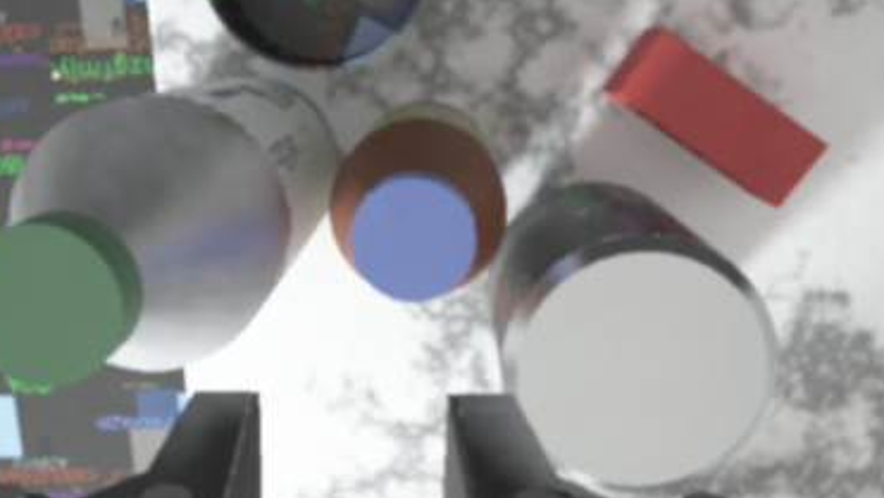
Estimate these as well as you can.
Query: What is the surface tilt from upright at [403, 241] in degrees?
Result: 90
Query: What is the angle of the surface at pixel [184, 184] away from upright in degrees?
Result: 25
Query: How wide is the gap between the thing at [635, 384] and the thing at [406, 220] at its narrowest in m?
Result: 0.011
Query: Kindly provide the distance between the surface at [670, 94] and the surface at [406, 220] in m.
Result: 0.132
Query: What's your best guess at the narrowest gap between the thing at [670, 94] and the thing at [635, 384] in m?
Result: 0.021
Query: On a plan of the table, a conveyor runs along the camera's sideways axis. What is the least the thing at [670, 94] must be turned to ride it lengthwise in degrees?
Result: 35
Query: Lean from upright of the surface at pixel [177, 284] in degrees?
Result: 25
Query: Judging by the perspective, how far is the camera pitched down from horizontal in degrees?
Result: 79
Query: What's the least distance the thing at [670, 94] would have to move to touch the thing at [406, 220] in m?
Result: 0.043
